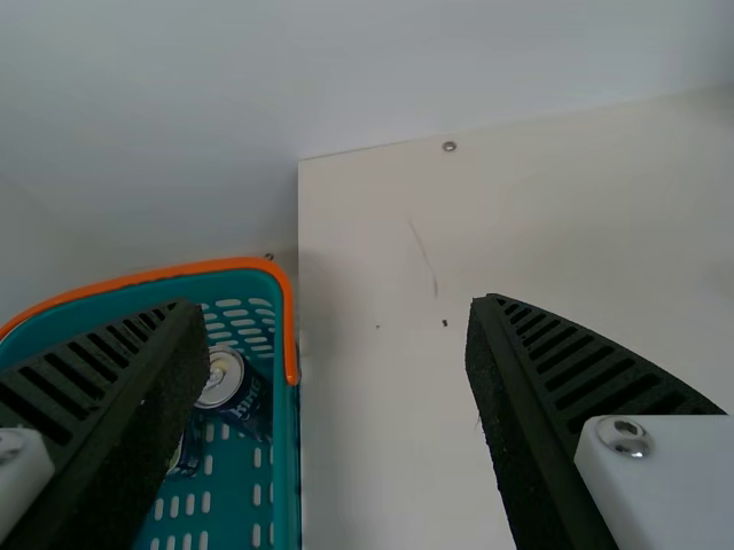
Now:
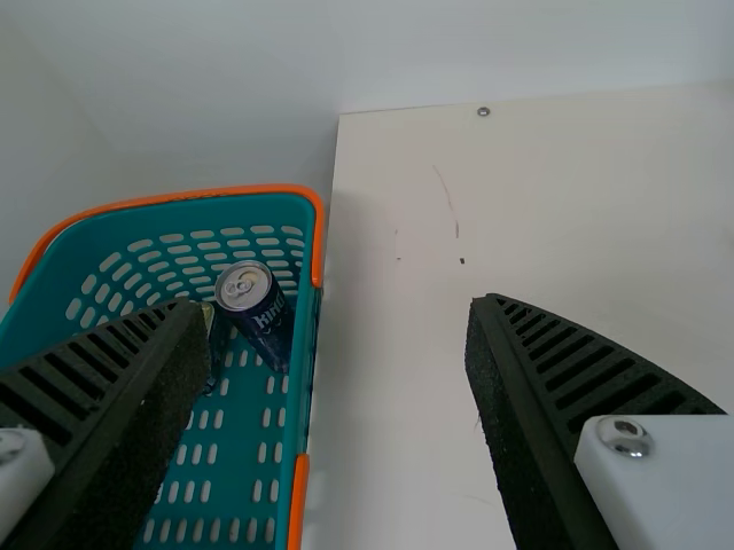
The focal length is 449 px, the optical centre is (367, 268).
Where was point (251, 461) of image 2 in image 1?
[245, 545]
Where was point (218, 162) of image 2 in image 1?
[175, 218]
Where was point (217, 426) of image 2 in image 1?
[205, 510]
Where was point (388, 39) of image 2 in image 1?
[340, 84]
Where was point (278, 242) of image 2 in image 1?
[246, 312]
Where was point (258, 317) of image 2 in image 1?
[234, 409]
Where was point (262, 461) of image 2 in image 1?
[257, 545]
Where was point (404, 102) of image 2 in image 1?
[364, 143]
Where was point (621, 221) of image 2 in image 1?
[604, 261]
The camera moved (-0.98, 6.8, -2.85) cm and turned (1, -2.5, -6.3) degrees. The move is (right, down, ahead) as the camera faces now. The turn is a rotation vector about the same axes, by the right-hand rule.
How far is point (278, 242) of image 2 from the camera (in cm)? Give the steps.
In image 1: (246, 312)
Lens distortion: small
Without the rotation = (246, 312) rotated by (-1, 2.5, 6.3) degrees = (262, 307)
Parallax in y = 307 − 242 = 65 px
Pixels from centre = 307 − 268 = 39 px
Depth = (focal length × move down − pixels from centre × move ahead) / parallax = (449 × 6.8 − 39 × (-2.85)) / 65 = (3053.2 − (-111.15)) / 65 = 3164.35 / 65 = 48.7 cm
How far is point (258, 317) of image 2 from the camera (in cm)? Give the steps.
In image 1: (234, 409)
Lens distortion: small
Without the rotation = (234, 409) rotated by (-1, 2.5, 6.3) degrees = (239, 401)
Parallax in y = 401 − 317 = 84 px
Pixels from centre = 401 − 268 = 133 px
Depth = (focal length × move down − pixels from centre × move ahead) / parallax = (449 × 6.8 − 133 × (-2.85)) / 84 = (3053.2 − (-379.05)) / 84 = 3432.25 / 84 = 40.9 cm
